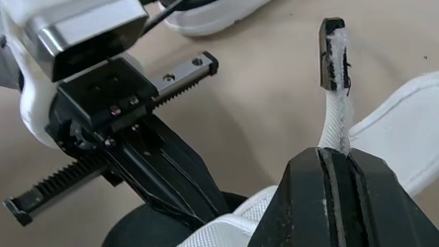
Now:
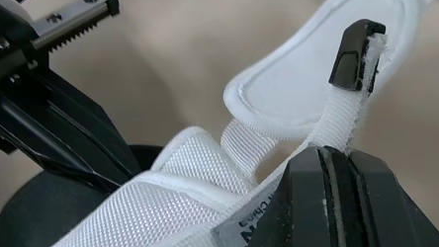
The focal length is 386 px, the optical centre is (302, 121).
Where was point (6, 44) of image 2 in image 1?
[136, 101]
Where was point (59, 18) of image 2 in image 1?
[173, 77]
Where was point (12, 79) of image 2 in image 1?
[133, 128]
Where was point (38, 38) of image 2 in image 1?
[158, 95]
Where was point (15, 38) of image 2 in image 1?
[143, 95]
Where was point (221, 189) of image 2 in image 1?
hidden
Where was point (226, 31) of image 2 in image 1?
[301, 92]
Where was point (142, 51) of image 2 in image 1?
[226, 103]
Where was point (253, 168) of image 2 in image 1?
hidden
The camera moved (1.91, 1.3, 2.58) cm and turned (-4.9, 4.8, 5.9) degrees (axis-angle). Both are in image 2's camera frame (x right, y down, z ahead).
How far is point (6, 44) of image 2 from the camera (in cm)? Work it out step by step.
Match in image 1: (136, 101)
Lens distortion: too large to triangulate
Depth by eye ~ 14.7 cm
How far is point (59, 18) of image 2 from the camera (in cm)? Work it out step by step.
Match in image 1: (173, 77)
Lens distortion: small
With the camera's turn undone = (173, 77) rotated by (4.9, -4.8, -5.9) degrees = (128, 57)
Parallax in x = 128 - 59 = 69 px
Pixels from centre = 128 - 302 = -174 px
Depth = (focal length * move right - pixels from centre * move ahead) / parallax = (386 * 1.91 - (-174) * 2.58) / 69 = (737.26 - (-448.92)) / 69 = 1186.18 / 69 = 17.2 cm
